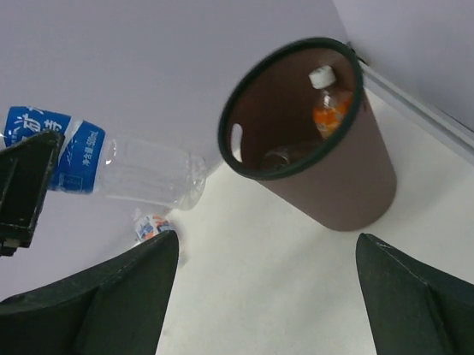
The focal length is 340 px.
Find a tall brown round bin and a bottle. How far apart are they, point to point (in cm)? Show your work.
Tall brown round bin: pixel (340, 185), depth ~ 39.7 cm
Bottle: pixel (118, 168), depth ~ 29.2 cm
Gap in the image plane ~ 21.5 cm
Depth gap = 39.7 - 29.2 = 10.5 cm
Total distance = sqrt(gap in the image plane**2 + depth gap**2) = sqrt(21.5**2 + 10.5**2) = 23.9 cm
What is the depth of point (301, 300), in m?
0.55
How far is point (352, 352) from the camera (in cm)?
47.7
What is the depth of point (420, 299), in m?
0.09
